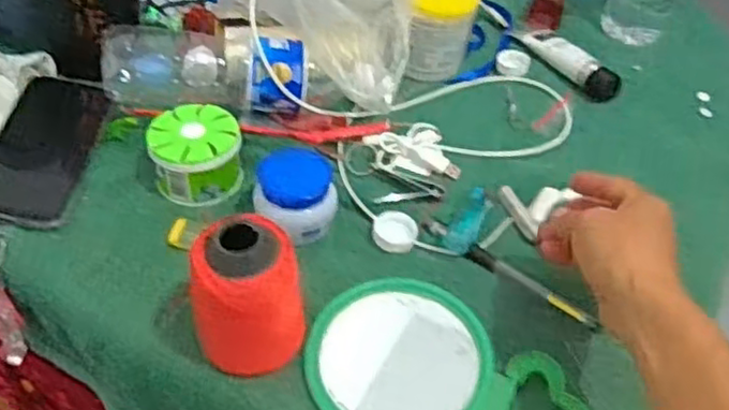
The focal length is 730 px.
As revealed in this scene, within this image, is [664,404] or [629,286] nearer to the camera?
[664,404]

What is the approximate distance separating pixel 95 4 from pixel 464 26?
319 mm

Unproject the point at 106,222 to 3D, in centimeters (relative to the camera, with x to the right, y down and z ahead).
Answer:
(-18.8, 1.3, 53.7)

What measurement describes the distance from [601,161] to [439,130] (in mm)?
142

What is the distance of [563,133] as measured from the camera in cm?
63.1

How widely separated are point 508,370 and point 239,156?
261 millimetres

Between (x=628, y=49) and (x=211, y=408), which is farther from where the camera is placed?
(x=628, y=49)

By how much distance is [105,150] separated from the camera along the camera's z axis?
1.926ft

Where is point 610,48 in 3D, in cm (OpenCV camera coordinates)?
(25.4, -16.1, 74.8)

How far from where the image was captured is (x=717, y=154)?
2.227 ft

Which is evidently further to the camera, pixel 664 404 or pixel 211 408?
pixel 211 408

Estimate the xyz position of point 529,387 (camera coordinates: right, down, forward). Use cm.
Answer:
(10.5, 11.6, 46.4)

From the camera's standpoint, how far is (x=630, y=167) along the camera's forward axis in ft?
2.073

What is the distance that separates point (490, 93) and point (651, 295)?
0.342 m

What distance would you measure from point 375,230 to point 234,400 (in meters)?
0.155

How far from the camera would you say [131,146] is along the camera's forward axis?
1.959 ft

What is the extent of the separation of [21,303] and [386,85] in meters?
0.317

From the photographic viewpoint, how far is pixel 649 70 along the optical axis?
721 millimetres

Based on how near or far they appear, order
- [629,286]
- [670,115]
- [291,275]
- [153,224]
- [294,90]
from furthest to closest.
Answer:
[670,115] > [294,90] > [153,224] > [291,275] > [629,286]

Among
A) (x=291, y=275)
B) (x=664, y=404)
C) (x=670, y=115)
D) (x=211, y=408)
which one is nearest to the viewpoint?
(x=664, y=404)

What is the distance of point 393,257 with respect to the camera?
0.532m

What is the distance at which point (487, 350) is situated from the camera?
1.549ft

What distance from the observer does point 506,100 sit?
66.9cm
